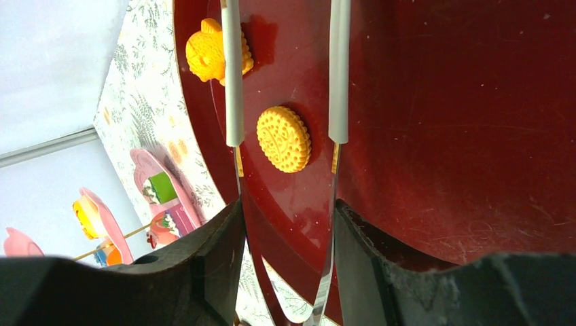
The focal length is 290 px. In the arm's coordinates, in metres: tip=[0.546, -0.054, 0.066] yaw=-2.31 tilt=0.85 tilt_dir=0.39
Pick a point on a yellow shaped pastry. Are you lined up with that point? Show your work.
Yellow shaped pastry: at (280, 129)
Going straight down, the gripper lands at: (351, 164)
Gap right in the image ≈ -0.050 m
Gap up in the image ≈ 0.011 m
Image right, in the arm's axes = (cos(yaw), sin(yaw)) = (cos(-2.31), sin(-2.31)) = (-0.674, -0.739)
Image up, in the arm's axes = (-sin(yaw), cos(yaw)) = (0.739, -0.674)
Move = gap right × image right + gap up × image up = -0.050 × (-0.674, -0.739) + 0.011 × (0.739, -0.674) = (0.042, 0.030) m
Target = tip + move = (0.546, -0.054) + (0.042, 0.030) = (0.588, -0.024) m
Length of the move = √(0.042² + 0.030²) = 0.052 m
Lined up (within 0.02 m)? 0.052 ≥ 0.02, so no
